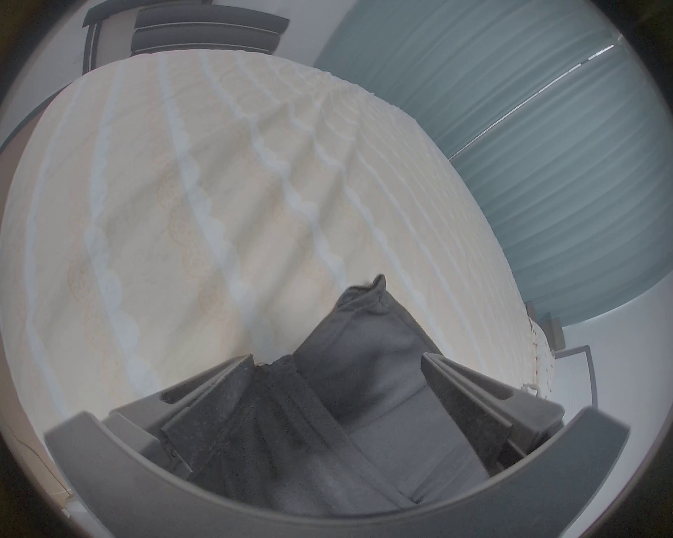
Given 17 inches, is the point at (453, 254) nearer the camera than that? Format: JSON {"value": true}
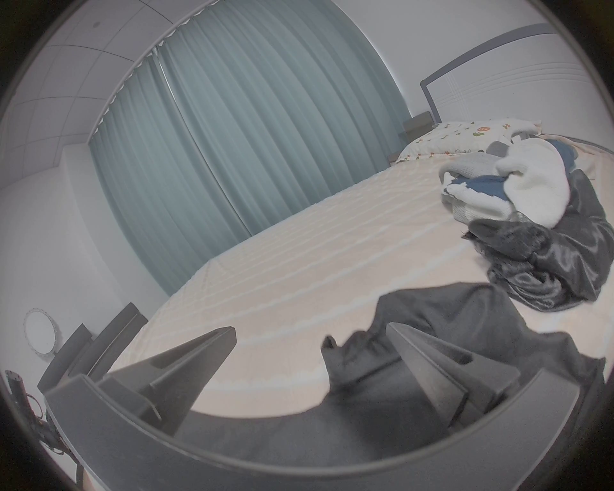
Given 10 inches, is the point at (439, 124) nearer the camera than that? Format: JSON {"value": false}
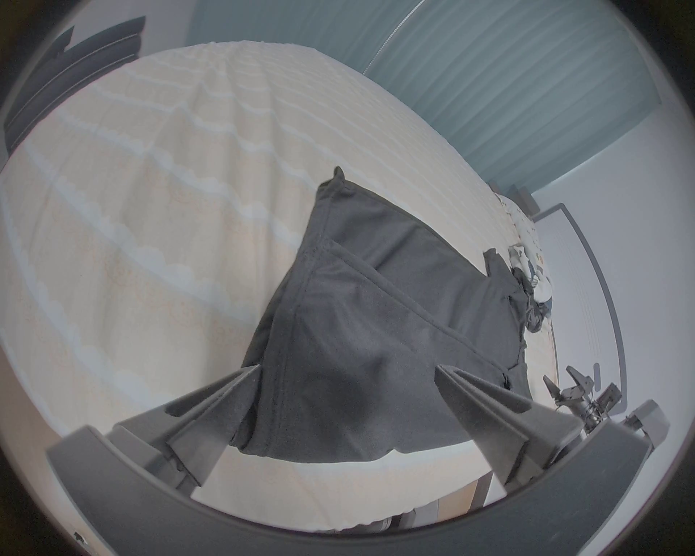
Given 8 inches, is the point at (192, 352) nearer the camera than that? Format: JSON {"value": true}
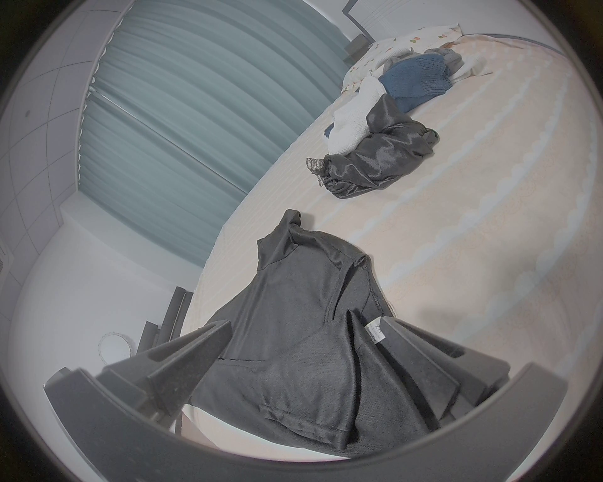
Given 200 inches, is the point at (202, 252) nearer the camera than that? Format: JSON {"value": true}
